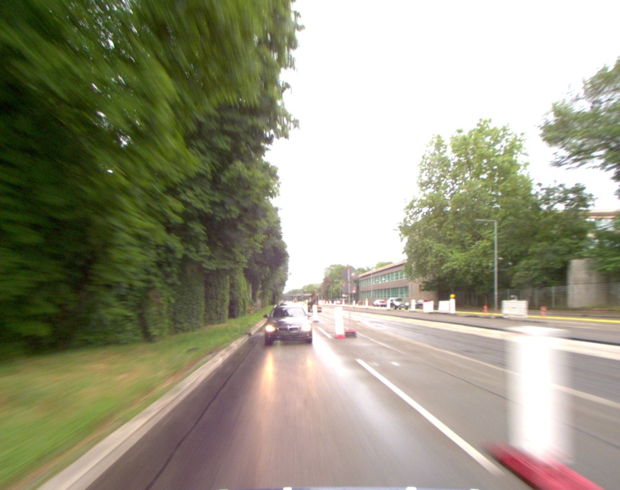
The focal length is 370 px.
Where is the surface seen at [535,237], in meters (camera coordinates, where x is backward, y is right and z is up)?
(-44.98, 25.96, 0.56)

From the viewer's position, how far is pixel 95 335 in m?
11.1

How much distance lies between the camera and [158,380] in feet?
21.4

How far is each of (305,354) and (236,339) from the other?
126 inches

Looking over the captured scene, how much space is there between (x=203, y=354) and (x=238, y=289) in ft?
67.0

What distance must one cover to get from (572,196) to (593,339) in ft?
128

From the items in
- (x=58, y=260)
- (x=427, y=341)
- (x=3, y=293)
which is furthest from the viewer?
(x=427, y=341)

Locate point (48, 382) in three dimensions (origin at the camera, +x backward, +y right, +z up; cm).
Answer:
(-638, -502, -259)

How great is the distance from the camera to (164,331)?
14014 mm

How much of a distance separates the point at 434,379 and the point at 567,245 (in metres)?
39.8

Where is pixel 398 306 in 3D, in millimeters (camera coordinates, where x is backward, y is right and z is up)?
(-49563, 11768, -8477)

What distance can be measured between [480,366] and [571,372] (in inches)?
71.8

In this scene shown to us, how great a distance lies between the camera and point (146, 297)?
1249 centimetres

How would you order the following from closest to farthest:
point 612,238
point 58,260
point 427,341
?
point 58,260 → point 427,341 → point 612,238

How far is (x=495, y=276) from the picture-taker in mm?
48973

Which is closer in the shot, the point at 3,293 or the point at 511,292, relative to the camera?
the point at 3,293

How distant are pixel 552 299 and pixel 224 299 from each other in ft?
125

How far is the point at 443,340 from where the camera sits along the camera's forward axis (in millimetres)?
14695

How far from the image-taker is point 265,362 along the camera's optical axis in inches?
388

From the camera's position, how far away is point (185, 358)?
910 cm

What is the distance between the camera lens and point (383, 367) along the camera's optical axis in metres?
9.12

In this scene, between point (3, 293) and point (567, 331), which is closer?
point (3, 293)
